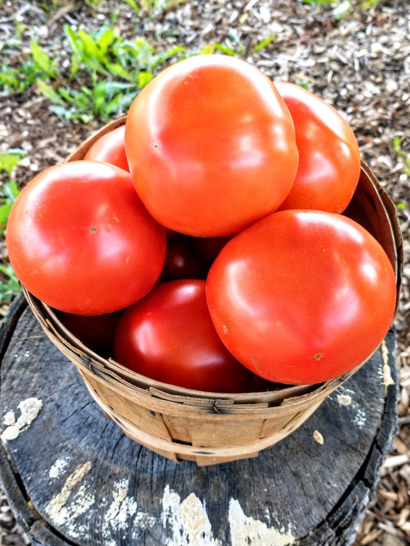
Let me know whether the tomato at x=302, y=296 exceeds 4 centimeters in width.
Yes
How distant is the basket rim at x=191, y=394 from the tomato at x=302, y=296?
6.9 centimeters
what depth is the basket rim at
34.1 centimeters
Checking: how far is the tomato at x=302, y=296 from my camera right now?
33.3 centimeters
